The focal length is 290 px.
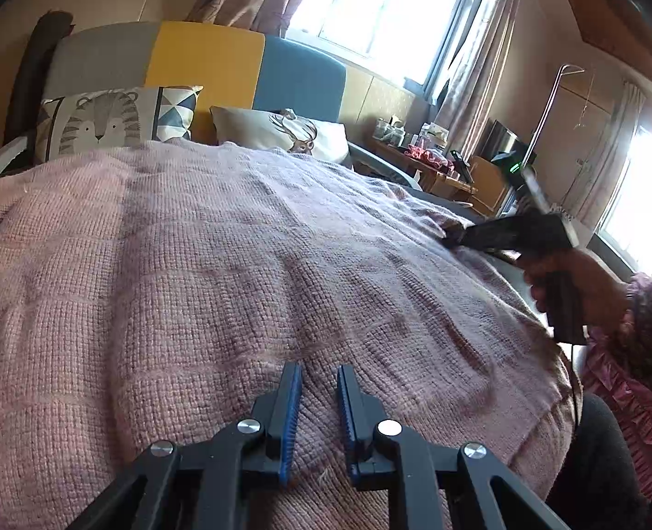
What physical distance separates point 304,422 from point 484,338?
15.2cm

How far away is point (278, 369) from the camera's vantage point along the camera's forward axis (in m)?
0.11

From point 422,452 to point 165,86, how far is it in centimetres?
97.8

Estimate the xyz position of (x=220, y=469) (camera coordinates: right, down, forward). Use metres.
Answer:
(-0.025, 0.048, 0.053)

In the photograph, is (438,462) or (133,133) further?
(133,133)

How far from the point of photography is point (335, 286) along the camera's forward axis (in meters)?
0.17

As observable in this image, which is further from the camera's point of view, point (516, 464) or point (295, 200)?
point (295, 200)

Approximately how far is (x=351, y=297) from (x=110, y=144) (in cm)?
77.5

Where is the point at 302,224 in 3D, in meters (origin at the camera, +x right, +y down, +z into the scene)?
(-0.019, -0.034, 0.237)

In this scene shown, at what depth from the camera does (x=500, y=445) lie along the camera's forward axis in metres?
0.11

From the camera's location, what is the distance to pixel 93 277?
0.404 feet

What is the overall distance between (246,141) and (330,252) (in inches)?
27.07

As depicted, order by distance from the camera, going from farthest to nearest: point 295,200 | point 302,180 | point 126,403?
1. point 302,180
2. point 295,200
3. point 126,403

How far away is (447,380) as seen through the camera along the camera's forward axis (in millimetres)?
140

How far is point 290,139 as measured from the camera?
0.82 meters

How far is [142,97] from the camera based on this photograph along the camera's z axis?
0.57 metres

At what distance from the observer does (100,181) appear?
0.670ft
